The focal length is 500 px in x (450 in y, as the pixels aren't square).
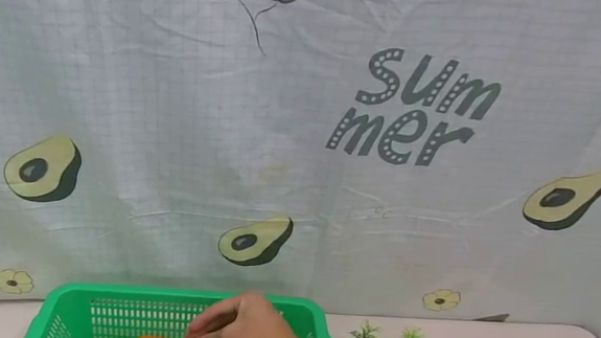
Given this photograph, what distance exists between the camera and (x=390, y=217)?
642 mm

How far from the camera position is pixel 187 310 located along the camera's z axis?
61.1 centimetres

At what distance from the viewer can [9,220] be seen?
0.56 m

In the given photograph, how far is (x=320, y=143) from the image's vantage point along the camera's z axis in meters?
0.57

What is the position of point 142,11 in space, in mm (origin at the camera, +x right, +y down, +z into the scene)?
(-140, -153, 452)

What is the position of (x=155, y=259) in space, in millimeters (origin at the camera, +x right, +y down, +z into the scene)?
(-186, 128, 618)

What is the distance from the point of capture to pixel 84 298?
0.58 metres

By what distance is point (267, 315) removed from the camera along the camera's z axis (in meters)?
0.49

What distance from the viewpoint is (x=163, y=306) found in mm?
602

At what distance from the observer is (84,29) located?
1.460 ft

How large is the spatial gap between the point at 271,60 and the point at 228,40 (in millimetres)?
48

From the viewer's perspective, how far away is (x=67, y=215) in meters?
0.57

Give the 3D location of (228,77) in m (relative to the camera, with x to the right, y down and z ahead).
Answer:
(-0.073, -0.099, 0.509)
